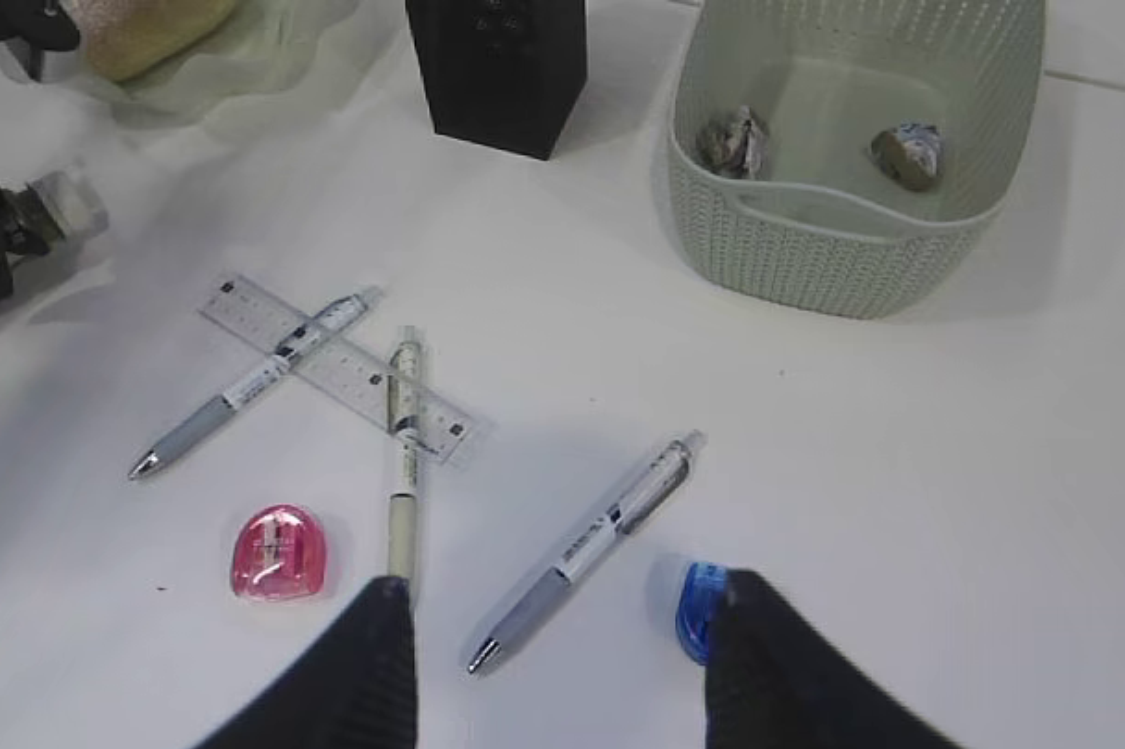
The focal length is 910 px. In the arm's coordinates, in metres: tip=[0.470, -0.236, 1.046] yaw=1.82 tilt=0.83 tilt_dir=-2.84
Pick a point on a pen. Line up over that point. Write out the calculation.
Pen: pixel (668, 470)
Going straight down, the gripper lands at: (583, 733)
Gap right in the picture ≈ 0.042 m
Gap up in the picture ≈ 0.113 m
Picture right, in the arm's axes = (cos(yaw), sin(yaw)) = (cos(1.82), sin(1.82)) = (-0.247, 0.969)
Picture up, in the arm's axes = (-sin(yaw), cos(yaw)) = (-0.969, -0.247)
Move = gap right · picture right + gap up · picture up = 0.042 · (-0.247, 0.969) + 0.113 · (-0.969, -0.247) = (-0.120, 0.013) m
Goal = tip + move = (0.470, -0.236) + (-0.120, 0.013) = (0.350, -0.223) m
Distance to move = √((-0.120)² + 0.013²) = 0.121 m
Lined up before the move (within 0.02 m)? 0.121 ≥ 0.02, so no
